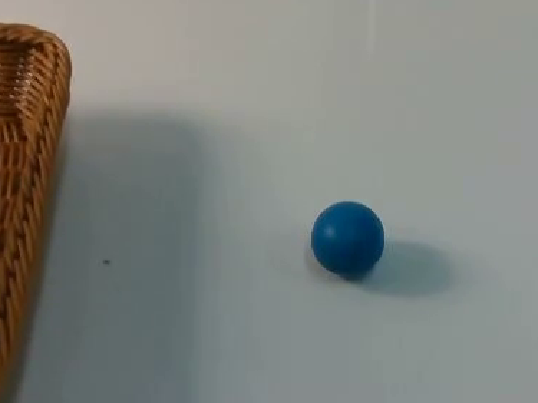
Question: check: width of the blue ball located at <346, 238> < 24 mm? True or false?
Answer: False

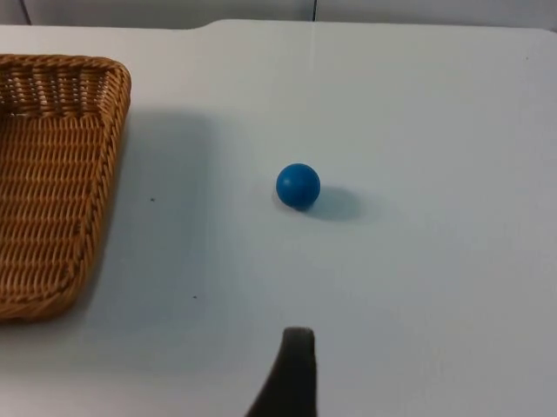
Question: check: width of the small blue ball located at <298, 184> < 20 mm? True or false?
Answer: False

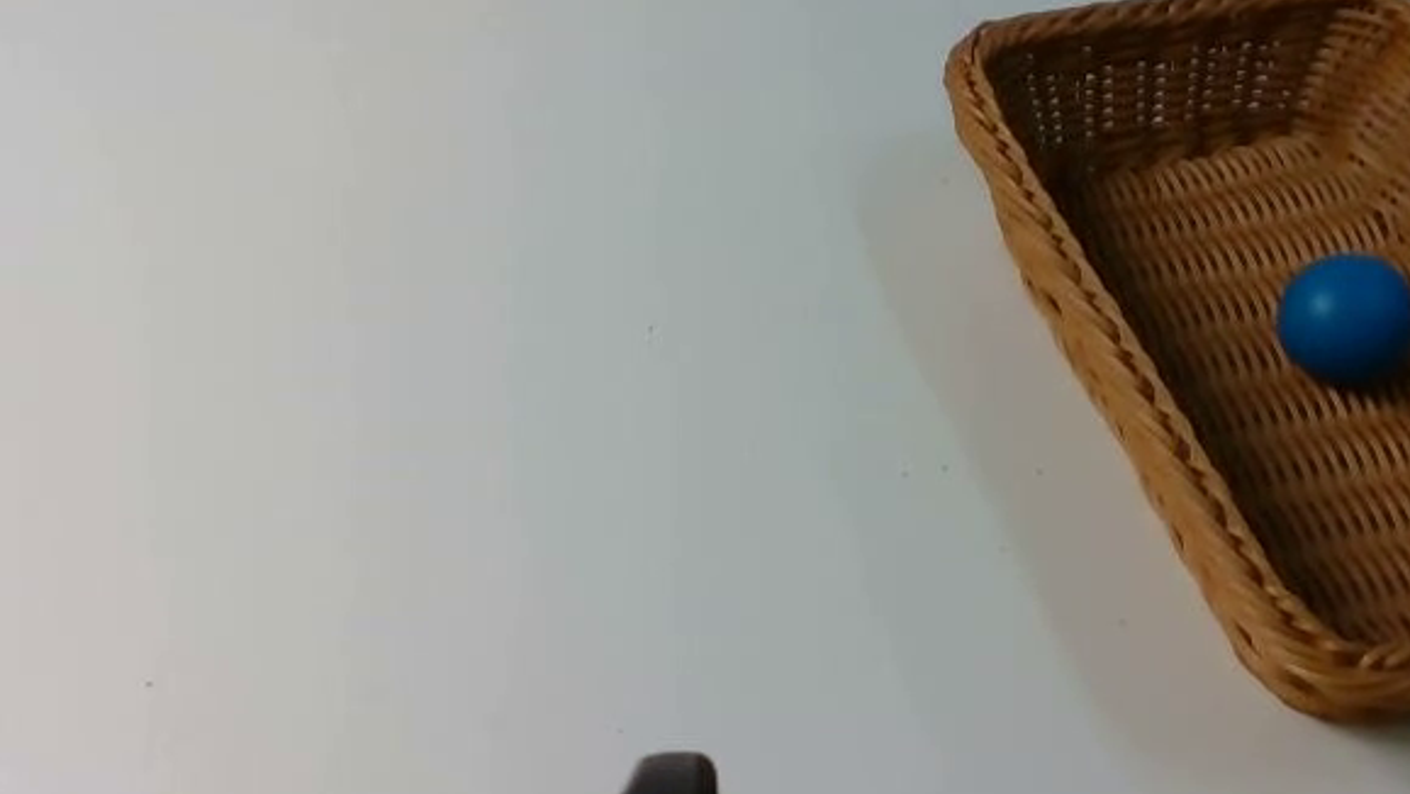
Question: check: width of the ball located at <1345, 317> < 22 mm? True or false?
Answer: False

